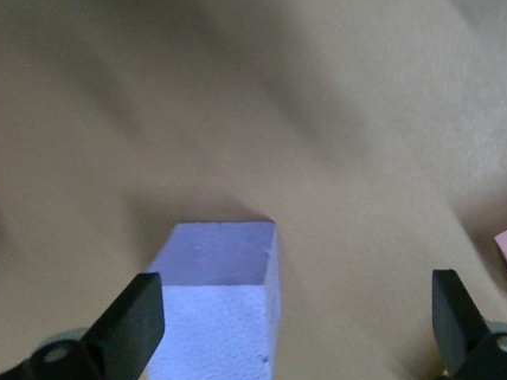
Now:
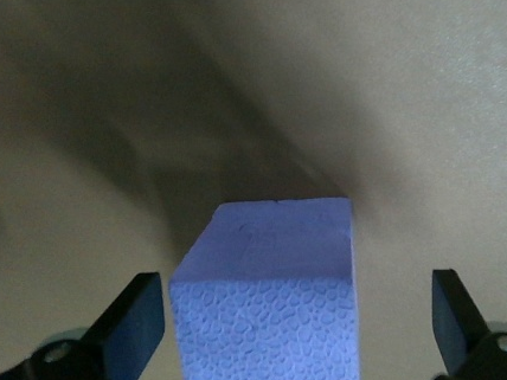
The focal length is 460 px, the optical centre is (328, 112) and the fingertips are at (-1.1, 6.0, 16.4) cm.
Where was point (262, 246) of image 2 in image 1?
[205, 260]
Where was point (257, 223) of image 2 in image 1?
[203, 240]
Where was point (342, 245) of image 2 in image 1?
[260, 261]
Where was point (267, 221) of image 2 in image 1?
[210, 240]
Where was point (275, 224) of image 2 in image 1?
[216, 242]
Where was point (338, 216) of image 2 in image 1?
[263, 237]
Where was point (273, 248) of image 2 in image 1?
[212, 261]
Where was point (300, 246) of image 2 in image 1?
[230, 261]
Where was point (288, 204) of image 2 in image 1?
[228, 226]
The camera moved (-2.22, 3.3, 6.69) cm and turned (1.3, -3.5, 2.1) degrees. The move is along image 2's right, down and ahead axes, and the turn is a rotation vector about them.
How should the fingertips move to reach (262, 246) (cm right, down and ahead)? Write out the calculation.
Same point in image 1: (205, 260)
Lens distortion: small
With the camera's turn undone = (205, 260) rotated by (-1.3, 3.5, -2.1) degrees = (239, 273)
Disparity in y = 273 − 246 = 27 px
Pixels from centre = 273 − 112 = 161 px
Depth = (focal length × move down − pixels from centre × move ahead) ÷ disparity = (460 × 3.3 − 161 × 6.69) ÷ 27 = (1518 − 1077.09) ÷ 27 = 440.91 ÷ 27 = 16.3 cm
Right of the camera = (x − centre x) × depth ÷ focal length = (262 − 328) × 16.3 ÷ 460 = -2.3 cm
Down from the camera = (y − centre y) × depth ÷ focal length = (246 − 112) × 16.3 ÷ 460 = 4.7 cm
From the fingertips = (right, down, depth) − fingertips = (-2.3, 4.7, 16.3) − (-1.1, 6.0, 16.4) = (-1.2, -1.3, -0.1) cm
Would closing now pinch that exact spot? maybe
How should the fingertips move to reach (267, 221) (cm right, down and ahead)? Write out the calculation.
Same point in image 1: (210, 240)
Lens distortion: small
With the camera's turn undone = (210, 240) rotated by (-1.3, 3.5, -2.1) degrees = (244, 253)
Disparity in y = 253 − 221 = 32 px
Pixels from centre = 253 − 112 = 141 px
Depth = (focal length × move down − pixels from centre × move ahead) ÷ disparity = (460 × 3.3 − 141 × 6.69) ÷ 32 = (1518 − 943.29) ÷ 32 = 574.71 ÷ 32 = 18.0 cm
Right of the camera = (x − centre x) × depth ÷ focal length = (267 − 328) × 18.0 ÷ 460 = -2.4 cm
Down from the camera = (y − centre y) × depth ÷ focal length = (221 − 112) × 18.0 ÷ 460 = 4.3 cm
From the fingertips = (right, down, depth) − fingertips = (-2.4, 4.3, 18.0) − (-1.1, 6.0, 16.4) = (-1.3, -1.7, 1.6) cm
Would closing now pinch that exact spot? no
